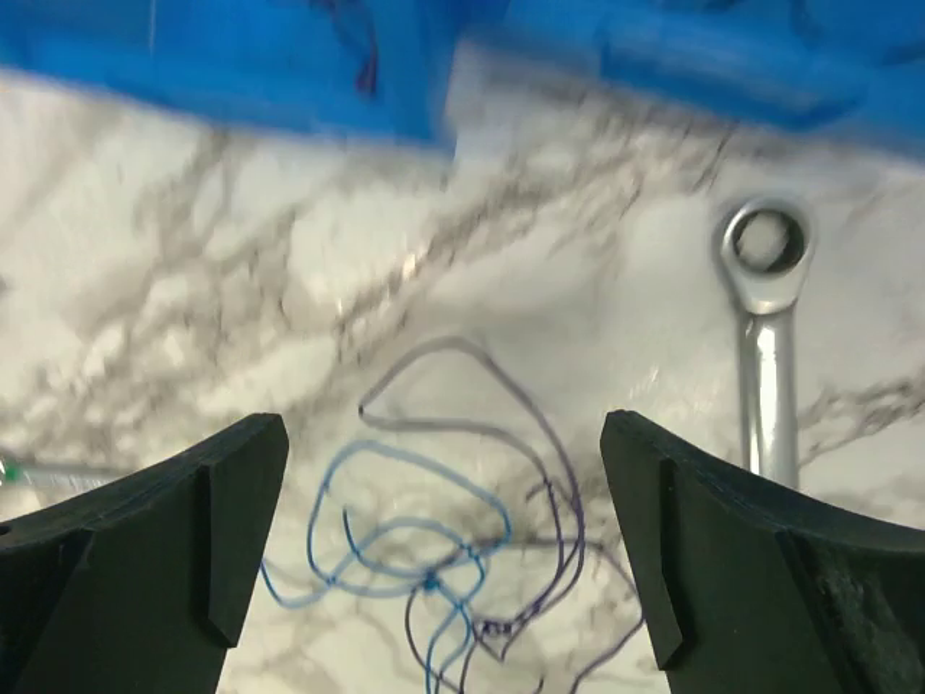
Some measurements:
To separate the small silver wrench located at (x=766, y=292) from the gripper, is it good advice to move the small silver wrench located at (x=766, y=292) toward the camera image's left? no
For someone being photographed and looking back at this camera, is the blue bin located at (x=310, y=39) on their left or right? right
